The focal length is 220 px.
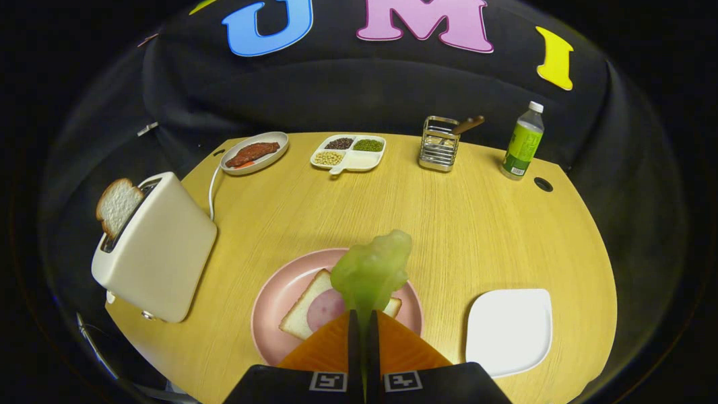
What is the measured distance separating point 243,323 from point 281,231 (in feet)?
0.599

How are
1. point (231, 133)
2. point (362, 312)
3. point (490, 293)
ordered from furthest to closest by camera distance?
point (231, 133), point (490, 293), point (362, 312)

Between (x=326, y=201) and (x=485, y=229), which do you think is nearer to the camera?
(x=485, y=229)

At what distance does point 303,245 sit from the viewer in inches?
12.73

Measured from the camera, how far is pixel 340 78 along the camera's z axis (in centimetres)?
54.0

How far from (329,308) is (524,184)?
1.671ft

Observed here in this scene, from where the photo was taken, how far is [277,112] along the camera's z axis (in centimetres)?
65.2

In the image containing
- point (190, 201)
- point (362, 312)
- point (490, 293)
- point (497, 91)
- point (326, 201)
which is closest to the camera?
point (362, 312)

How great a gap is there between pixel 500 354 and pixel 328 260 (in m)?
0.263

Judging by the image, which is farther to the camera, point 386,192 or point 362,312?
point 386,192

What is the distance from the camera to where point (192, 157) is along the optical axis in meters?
0.798

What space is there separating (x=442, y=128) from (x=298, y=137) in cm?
43.2

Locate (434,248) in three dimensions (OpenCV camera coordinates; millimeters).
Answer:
(110, 76, 304)

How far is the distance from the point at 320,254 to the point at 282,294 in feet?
0.254

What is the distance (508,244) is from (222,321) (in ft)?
1.501

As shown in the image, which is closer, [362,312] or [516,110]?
[362,312]

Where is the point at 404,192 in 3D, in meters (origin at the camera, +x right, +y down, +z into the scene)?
(0.085, -0.022, 0.411)

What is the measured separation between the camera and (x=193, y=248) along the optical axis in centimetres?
27.5

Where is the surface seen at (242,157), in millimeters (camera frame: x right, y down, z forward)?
(-334, -156, 562)

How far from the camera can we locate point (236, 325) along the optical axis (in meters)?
0.215

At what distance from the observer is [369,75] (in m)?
0.523

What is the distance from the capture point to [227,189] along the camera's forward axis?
1.570ft

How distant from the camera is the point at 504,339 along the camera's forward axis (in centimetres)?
17.3
